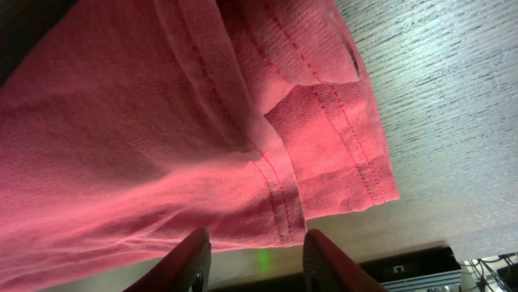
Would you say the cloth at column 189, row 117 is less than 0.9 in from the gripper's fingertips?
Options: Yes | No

No

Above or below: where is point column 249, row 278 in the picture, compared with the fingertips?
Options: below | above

below

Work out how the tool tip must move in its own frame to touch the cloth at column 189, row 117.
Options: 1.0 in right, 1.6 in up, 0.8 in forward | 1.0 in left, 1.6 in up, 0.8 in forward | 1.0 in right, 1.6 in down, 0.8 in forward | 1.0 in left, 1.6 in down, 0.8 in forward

1.0 in left, 1.6 in up, 0.8 in forward

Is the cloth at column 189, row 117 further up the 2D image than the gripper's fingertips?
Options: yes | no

yes

